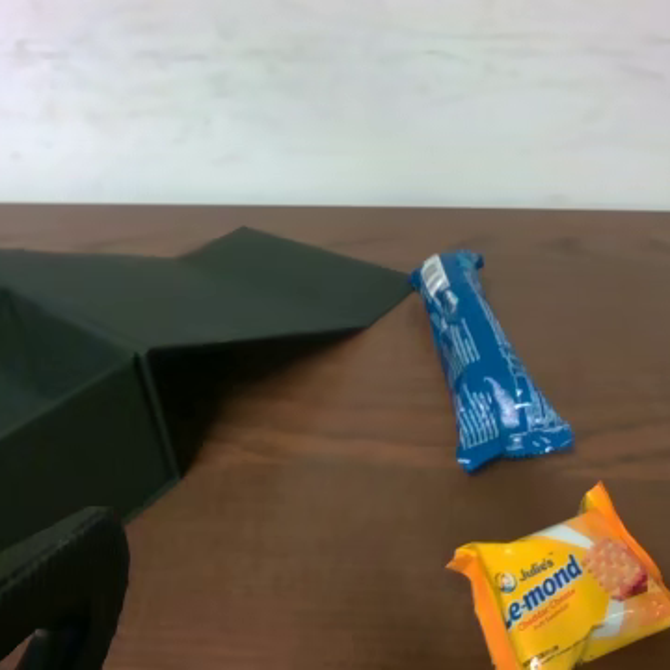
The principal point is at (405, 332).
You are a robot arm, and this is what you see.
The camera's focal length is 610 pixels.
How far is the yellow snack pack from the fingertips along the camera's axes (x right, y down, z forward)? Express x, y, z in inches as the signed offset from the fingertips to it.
(2.5, 2.6, 5.4)
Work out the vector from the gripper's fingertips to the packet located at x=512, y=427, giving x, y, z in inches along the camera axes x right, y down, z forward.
(2.1, 0.5, 8.0)
